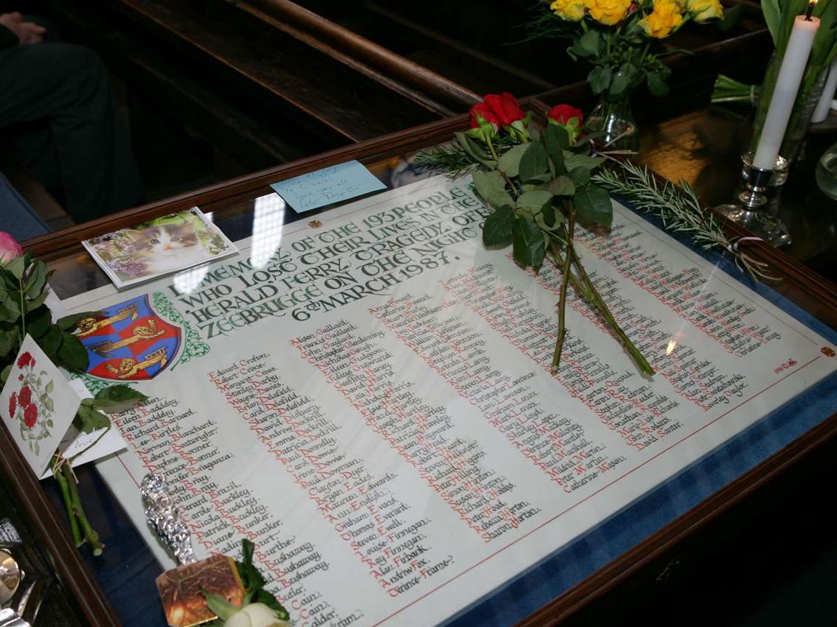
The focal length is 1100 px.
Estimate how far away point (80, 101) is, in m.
2.051
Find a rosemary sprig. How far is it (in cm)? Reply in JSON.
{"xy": [678, 212], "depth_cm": 124.2}
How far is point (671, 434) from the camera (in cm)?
102.6
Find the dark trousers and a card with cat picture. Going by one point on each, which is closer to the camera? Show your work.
Dark trousers: pixel (64, 123), depth ≈ 205.7 cm
Card with cat picture: pixel (159, 247), depth ≈ 115.4 cm
Depths: 115.4 < 205.7
Closer to the camera: card with cat picture
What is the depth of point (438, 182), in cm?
130.6
